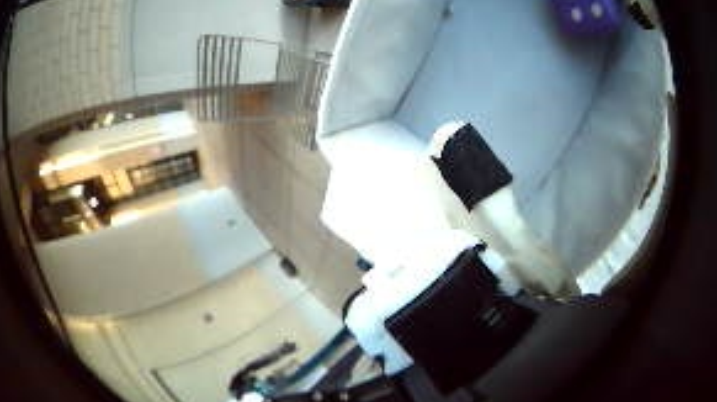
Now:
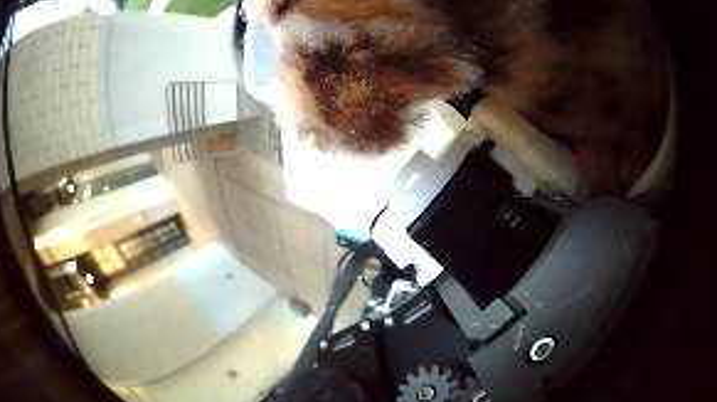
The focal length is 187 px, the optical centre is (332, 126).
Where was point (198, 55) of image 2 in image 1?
[241, 6]
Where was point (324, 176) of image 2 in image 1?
[373, 222]
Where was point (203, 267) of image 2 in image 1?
[208, 208]
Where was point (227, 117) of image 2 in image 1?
[263, 77]
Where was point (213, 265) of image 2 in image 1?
[218, 207]
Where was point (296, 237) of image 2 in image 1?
[305, 208]
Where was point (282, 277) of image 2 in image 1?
[279, 236]
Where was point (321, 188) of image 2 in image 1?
[365, 230]
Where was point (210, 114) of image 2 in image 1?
[244, 73]
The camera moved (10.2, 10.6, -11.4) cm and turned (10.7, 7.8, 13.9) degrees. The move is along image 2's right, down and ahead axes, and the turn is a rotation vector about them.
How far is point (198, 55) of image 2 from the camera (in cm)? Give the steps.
Match in image 1: (241, 6)
Lens distortion: too large to triangulate
Depth by eye: about 106.3 cm
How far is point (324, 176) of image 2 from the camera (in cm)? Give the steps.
Match in image 1: (373, 222)
Lens distortion: too large to triangulate
Depth by eye: about 41.0 cm
